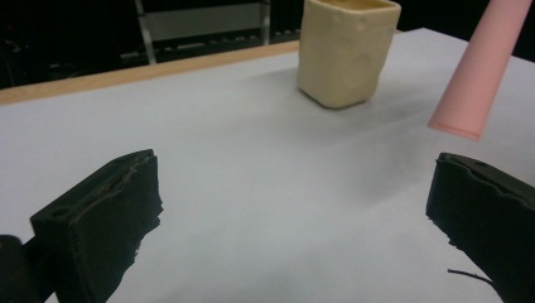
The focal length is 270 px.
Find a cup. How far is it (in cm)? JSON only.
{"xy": [348, 27], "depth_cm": 26.0}
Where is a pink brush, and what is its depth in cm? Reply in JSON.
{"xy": [463, 110], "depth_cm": 16.8}
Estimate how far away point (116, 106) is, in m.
0.315
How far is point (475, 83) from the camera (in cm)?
17.3
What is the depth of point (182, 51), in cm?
186.2
